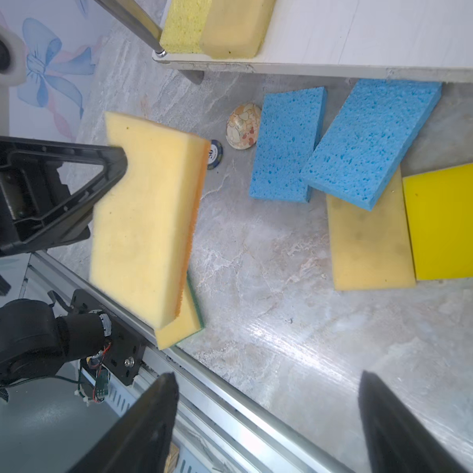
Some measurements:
On which side should I place a label so it stays clear of the bright yellow sponge at (x=464, y=229), left or right?
[A] right
[B] left
[B]
When the bright yellow sponge at (x=464, y=229) is pulled away from the pale yellow sponge at (x=370, y=245), which side of the bright yellow sponge at (x=464, y=229) goes first, left or right?
[A] left
[B] right
[B]
With a dark bar growing down from the image's top, would the blue sponge at (x=351, y=164) stay uncovered longer than the pale yellow sponge at (x=370, y=245)?
[A] no
[B] yes
[A]
If this photo were printed on thin paper and viewed from the front, which side would the blue sponge at (x=351, y=164) be on, right or left?
[A] left
[B] right
[B]
A graduated filter darkens the photo progressively toward its top edge. Which of the pale yellow sponge at (x=370, y=245) or the blue sponge at (x=351, y=164) gets darkened more?
[A] the pale yellow sponge
[B] the blue sponge
[B]
